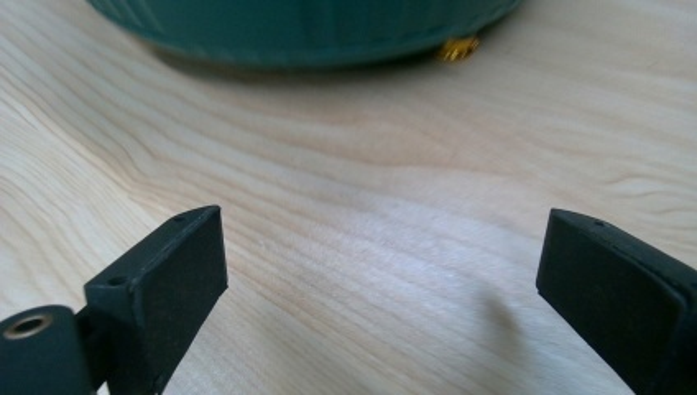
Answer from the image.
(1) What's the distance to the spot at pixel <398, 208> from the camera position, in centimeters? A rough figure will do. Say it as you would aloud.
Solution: thirteen centimetres
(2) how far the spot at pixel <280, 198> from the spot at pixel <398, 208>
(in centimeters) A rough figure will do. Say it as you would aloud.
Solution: four centimetres
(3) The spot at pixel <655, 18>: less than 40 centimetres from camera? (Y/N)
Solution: Y
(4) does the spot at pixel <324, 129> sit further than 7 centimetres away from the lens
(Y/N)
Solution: Y
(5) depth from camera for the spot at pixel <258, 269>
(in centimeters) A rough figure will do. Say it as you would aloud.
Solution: twelve centimetres
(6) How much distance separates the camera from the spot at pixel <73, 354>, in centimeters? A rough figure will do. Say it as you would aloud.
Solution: five centimetres
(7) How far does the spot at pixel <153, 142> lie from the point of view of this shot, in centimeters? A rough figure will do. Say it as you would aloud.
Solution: fifteen centimetres
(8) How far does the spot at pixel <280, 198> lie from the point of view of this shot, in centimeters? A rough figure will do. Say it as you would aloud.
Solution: thirteen centimetres
